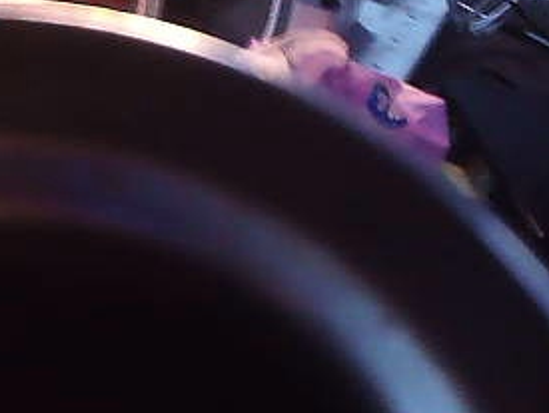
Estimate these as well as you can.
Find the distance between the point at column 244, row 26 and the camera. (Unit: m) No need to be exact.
about 0.59 m
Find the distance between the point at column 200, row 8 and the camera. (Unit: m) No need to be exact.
about 0.60 m
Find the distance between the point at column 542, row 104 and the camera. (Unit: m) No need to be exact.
about 0.51 m
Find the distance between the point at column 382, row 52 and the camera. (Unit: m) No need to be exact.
about 0.54 m
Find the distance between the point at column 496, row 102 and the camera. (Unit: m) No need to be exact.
about 0.50 m
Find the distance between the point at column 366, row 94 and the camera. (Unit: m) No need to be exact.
about 0.38 m
